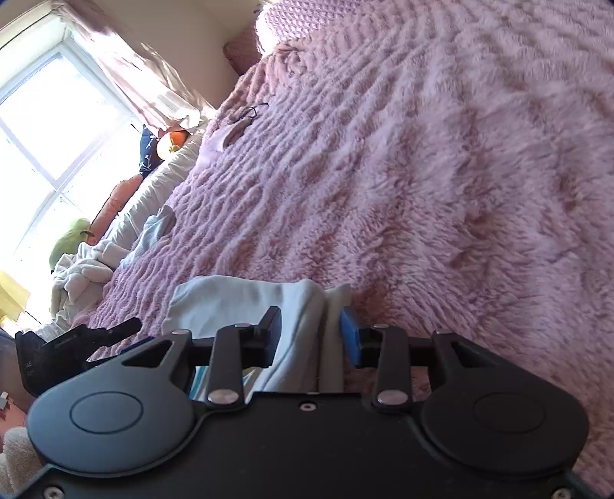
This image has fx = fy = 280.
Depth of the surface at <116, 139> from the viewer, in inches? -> ~64.7 inches
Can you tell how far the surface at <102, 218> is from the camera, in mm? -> ~1236 millimeters
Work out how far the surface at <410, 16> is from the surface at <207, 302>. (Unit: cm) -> ~118.5 centimeters
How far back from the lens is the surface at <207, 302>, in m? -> ~0.229 meters
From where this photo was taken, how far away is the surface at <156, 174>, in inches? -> ~50.7 inches
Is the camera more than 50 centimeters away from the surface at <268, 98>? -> yes
